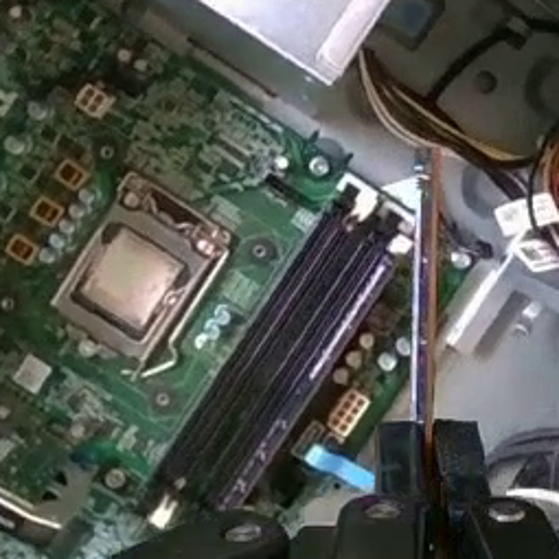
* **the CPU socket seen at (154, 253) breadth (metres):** 0.050
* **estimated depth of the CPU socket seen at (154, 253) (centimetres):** 35.8
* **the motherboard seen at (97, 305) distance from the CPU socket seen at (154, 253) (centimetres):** 3.3
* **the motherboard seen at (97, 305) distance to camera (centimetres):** 35.9
